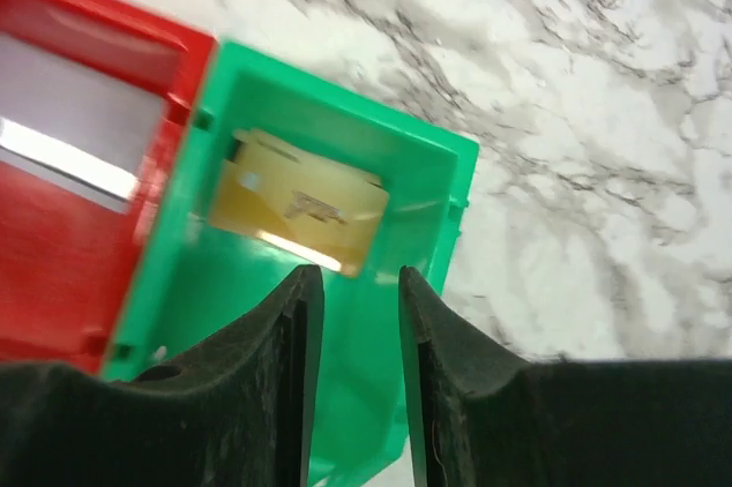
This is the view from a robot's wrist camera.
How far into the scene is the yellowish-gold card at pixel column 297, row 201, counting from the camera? ~27.9 cm
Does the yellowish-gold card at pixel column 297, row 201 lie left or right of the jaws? Left
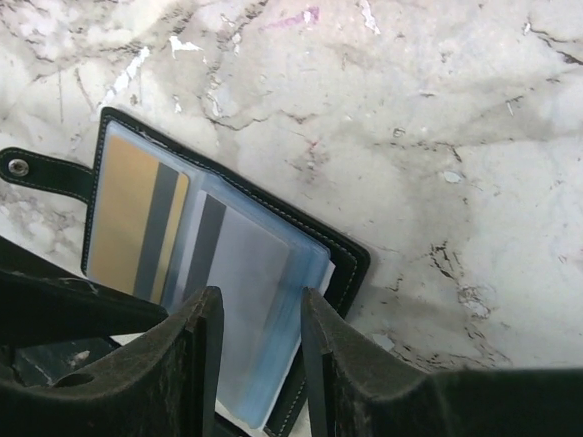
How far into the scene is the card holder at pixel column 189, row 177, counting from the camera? ~19.3 cm
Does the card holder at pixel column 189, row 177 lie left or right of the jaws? Left
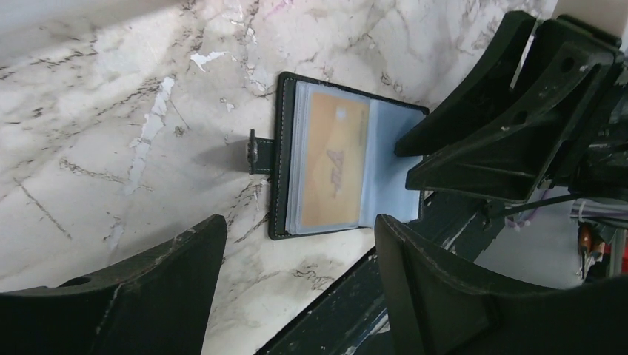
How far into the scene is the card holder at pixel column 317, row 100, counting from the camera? ~20.4 cm
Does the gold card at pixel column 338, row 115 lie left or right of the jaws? Right
